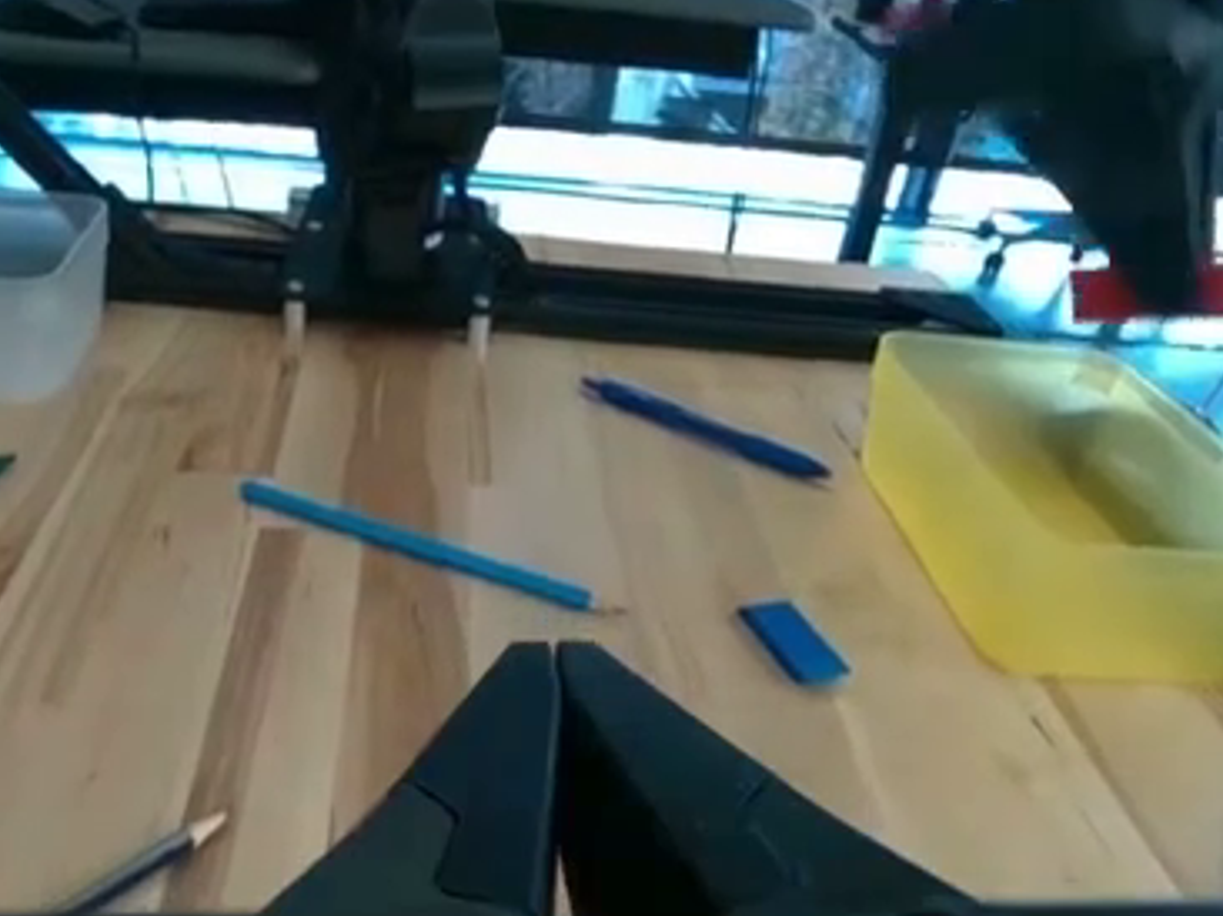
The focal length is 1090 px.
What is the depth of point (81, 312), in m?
0.56
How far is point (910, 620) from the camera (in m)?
0.45
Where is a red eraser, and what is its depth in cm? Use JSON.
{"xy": [1147, 295], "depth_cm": 36.2}
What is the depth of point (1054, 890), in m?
0.34
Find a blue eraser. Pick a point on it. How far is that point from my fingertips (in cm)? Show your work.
Where the fingertips would meet: pixel (568, 683), depth ≈ 10.9 cm
Blue eraser: pixel (793, 643), depth ≈ 41.9 cm
Forward = object depth − fingertip depth = 41.9 − 10.9 = 31.0 cm
Right of the fingertips ≈ 11.7 cm
Down from the fingertips ≈ 3.7 cm
Straight-line distance = √(forward² + right² + down²) = √(31.0² + 11.7² + 3.7²) = 33.3 cm
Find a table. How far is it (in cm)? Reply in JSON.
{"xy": [138, 533], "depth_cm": 45.0}
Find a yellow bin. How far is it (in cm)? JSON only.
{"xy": [1097, 516], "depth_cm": 52.6}
